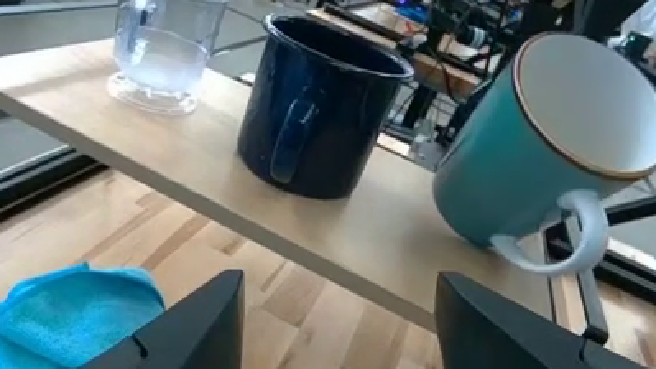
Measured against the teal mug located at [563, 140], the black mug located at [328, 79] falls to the left in the image.
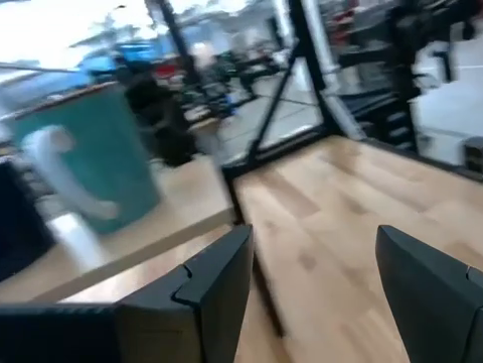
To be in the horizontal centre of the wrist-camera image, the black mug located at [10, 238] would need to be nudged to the right.
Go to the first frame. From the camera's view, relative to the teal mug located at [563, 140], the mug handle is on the left.
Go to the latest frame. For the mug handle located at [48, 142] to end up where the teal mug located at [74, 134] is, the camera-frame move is 0.007 meters right, 0.009 meters up and 0.019 meters forward.
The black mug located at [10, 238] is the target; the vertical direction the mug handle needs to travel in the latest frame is down.
